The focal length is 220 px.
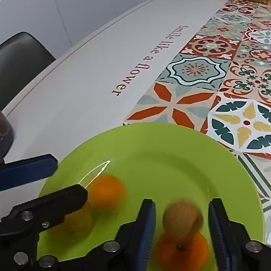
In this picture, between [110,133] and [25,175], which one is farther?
[110,133]

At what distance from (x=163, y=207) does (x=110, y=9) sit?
51.74 inches

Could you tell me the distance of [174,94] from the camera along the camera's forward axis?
0.302 metres

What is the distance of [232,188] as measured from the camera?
6.87 inches

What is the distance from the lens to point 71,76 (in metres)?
0.417

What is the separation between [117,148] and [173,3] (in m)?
0.602

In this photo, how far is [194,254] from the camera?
0.434ft

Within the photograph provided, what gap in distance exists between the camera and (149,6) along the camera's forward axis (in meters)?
0.645

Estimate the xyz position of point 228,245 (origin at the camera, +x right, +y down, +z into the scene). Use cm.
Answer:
(3.4, 4.3, 7.2)

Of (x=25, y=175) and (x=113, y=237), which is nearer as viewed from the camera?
(x=25, y=175)

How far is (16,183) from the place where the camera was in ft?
0.472

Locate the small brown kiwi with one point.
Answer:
[182, 218]

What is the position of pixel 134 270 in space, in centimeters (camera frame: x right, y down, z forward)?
(-0.3, 4.9, 7.0)

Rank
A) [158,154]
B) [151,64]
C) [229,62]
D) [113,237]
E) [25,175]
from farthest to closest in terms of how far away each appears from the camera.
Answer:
[151,64]
[229,62]
[158,154]
[113,237]
[25,175]

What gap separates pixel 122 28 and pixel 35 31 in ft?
1.943

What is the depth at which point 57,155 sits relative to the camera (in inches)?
11.11

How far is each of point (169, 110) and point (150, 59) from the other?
5.80 inches

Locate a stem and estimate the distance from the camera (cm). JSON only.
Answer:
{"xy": [180, 246], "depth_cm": 13.5}

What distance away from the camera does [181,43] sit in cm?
40.4
